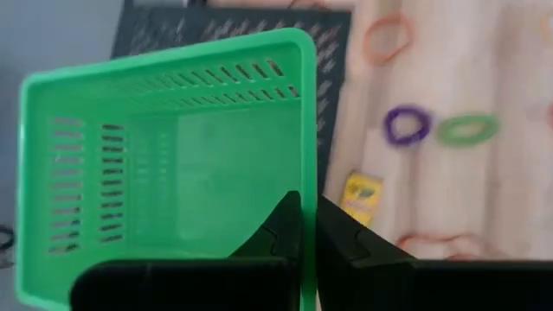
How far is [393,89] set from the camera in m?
0.34

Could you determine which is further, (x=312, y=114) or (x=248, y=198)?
(x=248, y=198)

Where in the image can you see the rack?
(333, 60)

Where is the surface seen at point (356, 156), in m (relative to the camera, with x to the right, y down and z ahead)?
(0.098, 0.002, 0.344)

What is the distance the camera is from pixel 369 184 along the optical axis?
12.67 inches

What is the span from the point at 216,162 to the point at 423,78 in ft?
0.94

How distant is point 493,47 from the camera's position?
1.063 ft

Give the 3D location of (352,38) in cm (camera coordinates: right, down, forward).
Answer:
(10.0, -15.3, 36.5)

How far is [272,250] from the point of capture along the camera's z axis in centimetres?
6.3

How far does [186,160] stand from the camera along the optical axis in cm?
19.0

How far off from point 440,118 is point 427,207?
10.6 cm

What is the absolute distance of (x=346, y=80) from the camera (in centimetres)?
36.0

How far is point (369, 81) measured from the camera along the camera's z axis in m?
0.35

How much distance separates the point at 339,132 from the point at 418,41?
0.15 metres

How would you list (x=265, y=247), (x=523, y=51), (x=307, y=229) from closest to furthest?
(x=265, y=247) < (x=307, y=229) < (x=523, y=51)

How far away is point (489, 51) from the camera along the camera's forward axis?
1.065 ft

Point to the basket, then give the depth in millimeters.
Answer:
(173, 164), 192 millimeters

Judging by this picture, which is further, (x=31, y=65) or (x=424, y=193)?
(x=31, y=65)

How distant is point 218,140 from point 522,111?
339 mm
